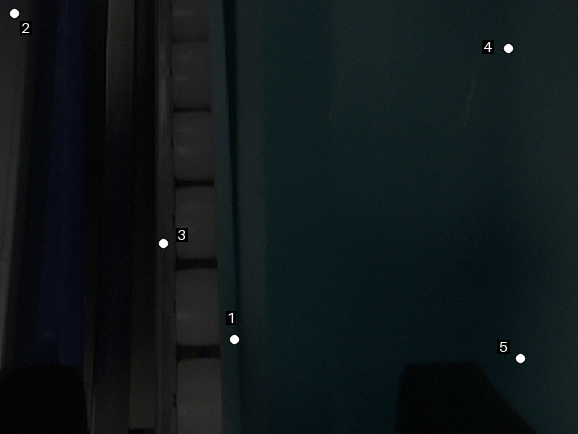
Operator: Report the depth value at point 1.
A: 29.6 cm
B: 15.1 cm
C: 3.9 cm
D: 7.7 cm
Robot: B
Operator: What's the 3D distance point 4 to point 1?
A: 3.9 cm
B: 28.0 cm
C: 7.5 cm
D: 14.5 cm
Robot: D
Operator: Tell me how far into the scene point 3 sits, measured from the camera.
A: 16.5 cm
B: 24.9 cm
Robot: B
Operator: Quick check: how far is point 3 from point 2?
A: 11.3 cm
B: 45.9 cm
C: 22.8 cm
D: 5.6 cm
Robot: A
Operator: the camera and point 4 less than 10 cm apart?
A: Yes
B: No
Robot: B
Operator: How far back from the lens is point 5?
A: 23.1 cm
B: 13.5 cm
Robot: A
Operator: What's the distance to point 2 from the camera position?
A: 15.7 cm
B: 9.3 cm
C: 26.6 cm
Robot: C
